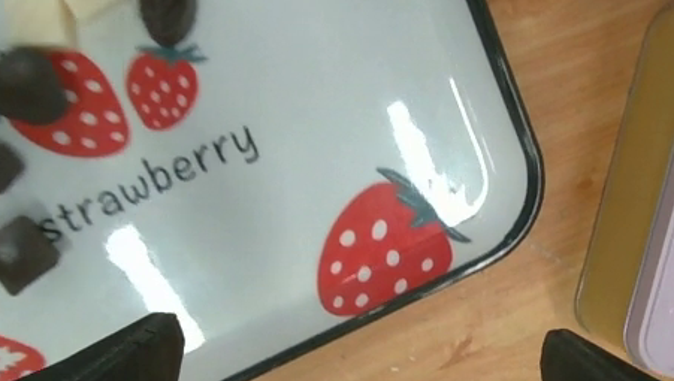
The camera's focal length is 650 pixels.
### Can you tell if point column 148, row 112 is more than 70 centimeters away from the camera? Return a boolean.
False

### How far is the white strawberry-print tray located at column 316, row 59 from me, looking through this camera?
31.3 centimeters.

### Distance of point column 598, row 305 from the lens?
32.1 centimeters.

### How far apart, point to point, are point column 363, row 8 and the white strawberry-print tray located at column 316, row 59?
3.3 centimeters.

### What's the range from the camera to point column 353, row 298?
32.4 centimeters.

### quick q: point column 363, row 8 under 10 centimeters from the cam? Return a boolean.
False

